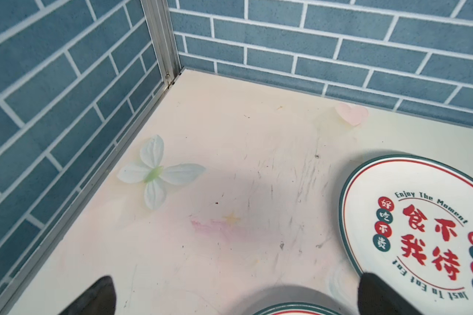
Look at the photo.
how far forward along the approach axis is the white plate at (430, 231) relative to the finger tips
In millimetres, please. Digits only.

153

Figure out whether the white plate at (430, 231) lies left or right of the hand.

right

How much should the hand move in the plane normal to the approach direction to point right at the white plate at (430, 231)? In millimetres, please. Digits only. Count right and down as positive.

233, 130

